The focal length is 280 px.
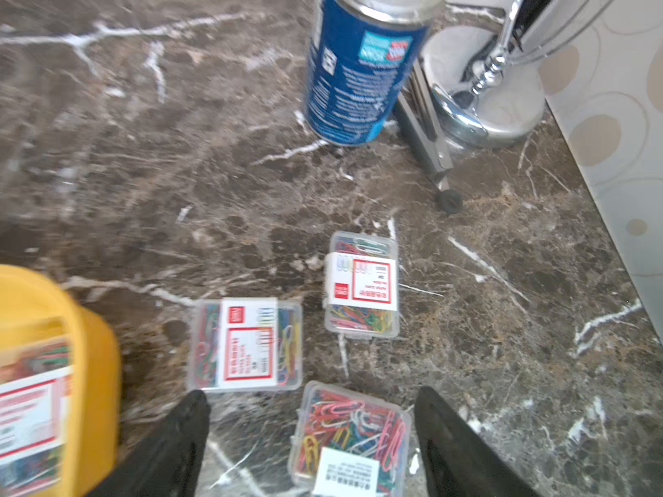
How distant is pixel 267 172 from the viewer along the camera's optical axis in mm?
240

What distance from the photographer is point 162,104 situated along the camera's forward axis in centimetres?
23.8

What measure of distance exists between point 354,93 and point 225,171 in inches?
4.73

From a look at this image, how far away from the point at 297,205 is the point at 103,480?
7.76 inches

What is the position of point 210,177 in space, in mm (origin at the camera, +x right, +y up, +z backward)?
(-102, 55, -227)

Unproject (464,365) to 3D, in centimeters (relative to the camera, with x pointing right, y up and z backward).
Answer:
(10.2, -8.5, -22.5)

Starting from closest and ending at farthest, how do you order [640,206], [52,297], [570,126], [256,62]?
[52,297]
[256,62]
[640,206]
[570,126]

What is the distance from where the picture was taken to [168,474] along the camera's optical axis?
0.07 m

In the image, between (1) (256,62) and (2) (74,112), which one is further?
(1) (256,62)

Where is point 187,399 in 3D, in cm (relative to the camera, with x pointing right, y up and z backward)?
(-4.5, -4.4, -8.4)

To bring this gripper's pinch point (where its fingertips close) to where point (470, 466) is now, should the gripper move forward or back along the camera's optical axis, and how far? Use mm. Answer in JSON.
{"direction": "back", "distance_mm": 29}

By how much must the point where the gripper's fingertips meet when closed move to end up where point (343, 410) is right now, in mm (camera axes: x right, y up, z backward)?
(13, -45, -82)

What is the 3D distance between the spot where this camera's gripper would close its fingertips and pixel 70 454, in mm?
106

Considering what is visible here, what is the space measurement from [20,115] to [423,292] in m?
0.35

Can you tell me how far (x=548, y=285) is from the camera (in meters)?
0.27

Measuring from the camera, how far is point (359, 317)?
0.640ft

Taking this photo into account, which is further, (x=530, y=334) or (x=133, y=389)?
(x=530, y=334)

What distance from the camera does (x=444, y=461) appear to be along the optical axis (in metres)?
0.08

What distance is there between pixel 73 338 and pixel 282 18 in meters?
0.34

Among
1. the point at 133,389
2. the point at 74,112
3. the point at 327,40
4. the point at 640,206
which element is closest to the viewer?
the point at 133,389

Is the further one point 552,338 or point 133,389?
point 552,338

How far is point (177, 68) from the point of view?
0.831 feet

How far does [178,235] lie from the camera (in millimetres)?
206

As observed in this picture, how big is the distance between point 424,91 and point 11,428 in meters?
0.37

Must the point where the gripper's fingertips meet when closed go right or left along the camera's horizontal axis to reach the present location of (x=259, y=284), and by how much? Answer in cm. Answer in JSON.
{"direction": "left", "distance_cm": 4.9}

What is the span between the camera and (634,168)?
13.53 inches

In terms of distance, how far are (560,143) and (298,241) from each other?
320 mm
